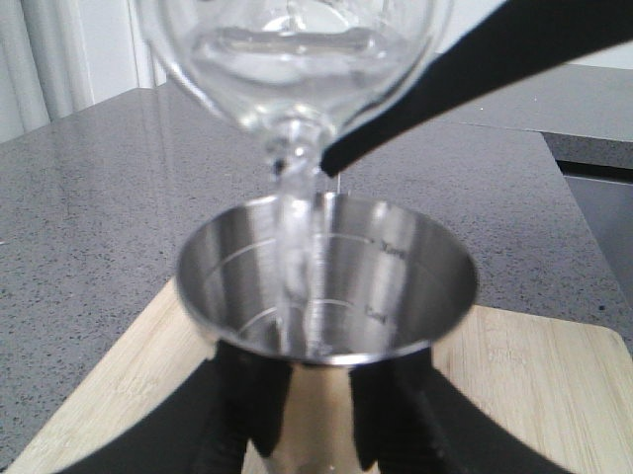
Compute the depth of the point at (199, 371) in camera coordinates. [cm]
8.8 centimetres.

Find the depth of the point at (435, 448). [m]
0.070 metres.

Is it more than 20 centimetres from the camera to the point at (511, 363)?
Yes.

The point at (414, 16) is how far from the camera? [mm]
123 millimetres.

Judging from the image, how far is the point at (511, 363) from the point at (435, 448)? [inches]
8.6 inches.

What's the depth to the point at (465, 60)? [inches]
3.3 inches.

